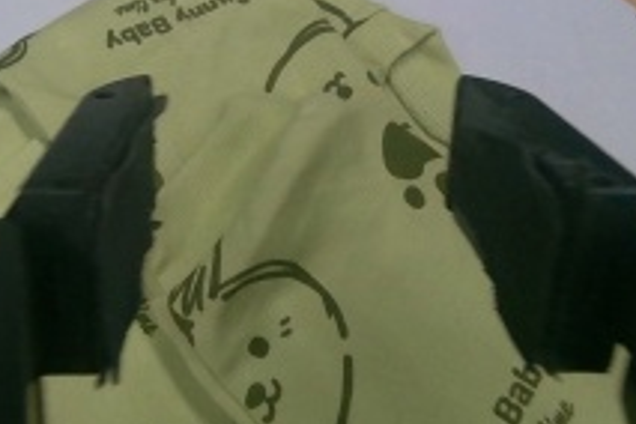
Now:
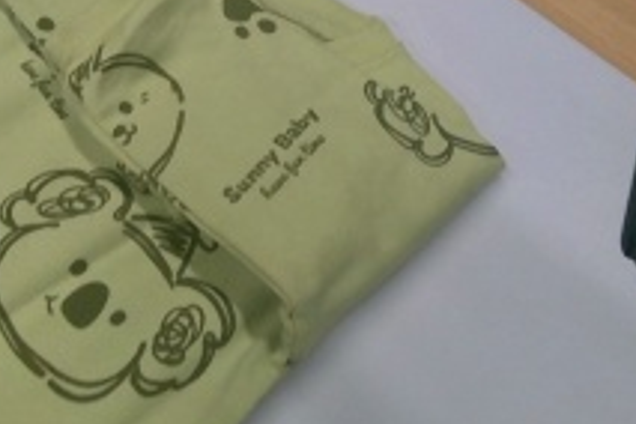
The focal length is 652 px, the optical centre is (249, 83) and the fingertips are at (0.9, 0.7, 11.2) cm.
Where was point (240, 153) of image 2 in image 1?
out of view
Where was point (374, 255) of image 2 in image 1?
out of view
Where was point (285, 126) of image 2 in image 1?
[506, 381]
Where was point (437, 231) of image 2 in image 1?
out of view
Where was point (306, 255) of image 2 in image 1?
out of view
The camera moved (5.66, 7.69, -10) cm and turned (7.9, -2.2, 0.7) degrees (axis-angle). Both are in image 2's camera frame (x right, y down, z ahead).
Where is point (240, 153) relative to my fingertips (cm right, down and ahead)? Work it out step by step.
Match in image 1: out of view, so can't triangulate
Depth ≈ 23.7 cm
Right of the camera = (x - centre x) × depth / focal length = (240 - 249) × 23.7 / 652 = -0.3 cm
Down from the camera = (y - centre y) × depth / focal length = (153 - 83) × 23.7 / 652 = 2.5 cm
Offset = (right, down, depth) - fingertips = (-0.3, 2.5, 23.7) - (0.9, 0.7, 11.2) = (-1.2, 1.8, 12.5) cm
Between the fingers? no
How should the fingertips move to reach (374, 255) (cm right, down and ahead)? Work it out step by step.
Match in image 1: out of view, so can't triangulate
Depth ≈ 22.6 cm
Right of the camera = (x - centre x) × depth / focal length = (374 - 249) × 22.6 / 652 = 4.3 cm
Down from the camera = (y - centre y) × depth / focal length = (255 - 83) × 22.6 / 652 = 6.0 cm
Offset = (right, down, depth) - fingertips = (4.3, 6.0, 22.6) - (0.9, 0.7, 11.2) = (3.4, 5.3, 11.4) cm
Between the fingers? no
